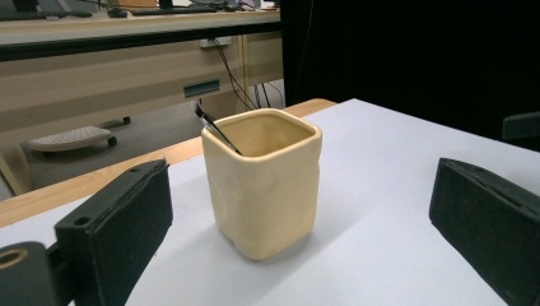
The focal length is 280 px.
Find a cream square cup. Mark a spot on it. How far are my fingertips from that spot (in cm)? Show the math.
Where the fingertips would meet: pixel (294, 171), depth ~ 11.4 cm
Cream square cup: pixel (262, 181), depth ~ 19.8 cm
Forward = object depth - fingertip depth = 19.8 - 11.4 = 8.4 cm
Right of the fingertips ~ -1.5 cm
Down from the fingertips ~ 1.3 cm
Distance = sqrt(forward**2 + right**2 + down**2) = sqrt(8.4**2 + (-1.5)**2 + 1.3**2) = 8.6 cm
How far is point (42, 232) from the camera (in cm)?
28.0
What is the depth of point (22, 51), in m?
0.766
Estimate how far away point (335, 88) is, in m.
1.477
